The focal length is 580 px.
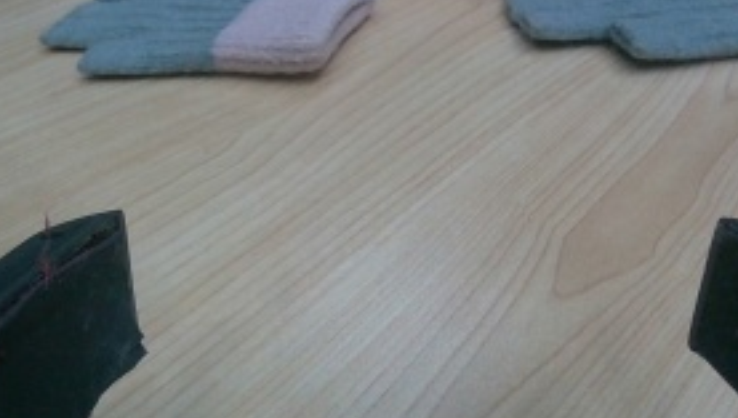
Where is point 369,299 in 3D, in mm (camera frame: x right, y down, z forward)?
(0, 25, 159)

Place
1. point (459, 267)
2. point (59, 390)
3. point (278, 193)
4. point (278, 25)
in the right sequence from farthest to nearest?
point (278, 25) → point (278, 193) → point (459, 267) → point (59, 390)

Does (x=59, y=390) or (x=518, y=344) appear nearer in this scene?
(x=59, y=390)

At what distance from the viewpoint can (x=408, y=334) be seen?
0.150 meters

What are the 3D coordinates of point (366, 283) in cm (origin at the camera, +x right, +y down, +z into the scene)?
(-0.1, 2.1, 16.4)

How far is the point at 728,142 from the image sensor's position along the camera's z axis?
20.4 centimetres

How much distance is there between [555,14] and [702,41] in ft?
0.203

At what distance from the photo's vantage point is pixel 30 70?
0.905 feet

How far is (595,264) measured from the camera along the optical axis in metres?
0.165

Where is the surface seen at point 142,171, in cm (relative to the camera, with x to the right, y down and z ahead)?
(-8.3, -1.4, 21.0)

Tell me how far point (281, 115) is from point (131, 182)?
0.063m

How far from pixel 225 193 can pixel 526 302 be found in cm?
10.5

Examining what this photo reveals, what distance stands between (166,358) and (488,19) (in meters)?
0.224

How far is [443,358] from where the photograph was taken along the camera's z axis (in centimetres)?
14.4

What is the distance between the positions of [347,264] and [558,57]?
15.0 cm

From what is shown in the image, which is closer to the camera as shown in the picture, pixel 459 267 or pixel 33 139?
pixel 459 267

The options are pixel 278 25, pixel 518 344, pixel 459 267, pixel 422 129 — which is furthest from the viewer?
pixel 278 25

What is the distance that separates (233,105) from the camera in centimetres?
24.1

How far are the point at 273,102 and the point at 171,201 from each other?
0.221 ft

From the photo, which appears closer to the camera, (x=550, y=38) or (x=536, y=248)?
(x=536, y=248)

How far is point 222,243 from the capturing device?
17.9 centimetres

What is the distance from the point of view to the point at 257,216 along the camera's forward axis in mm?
187

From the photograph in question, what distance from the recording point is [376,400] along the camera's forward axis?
0.136 metres
